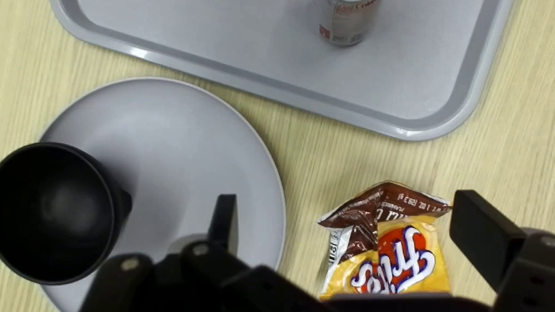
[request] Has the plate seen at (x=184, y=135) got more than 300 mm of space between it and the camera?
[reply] yep
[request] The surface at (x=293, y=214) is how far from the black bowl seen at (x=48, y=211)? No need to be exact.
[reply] Somewhere around 238 mm.
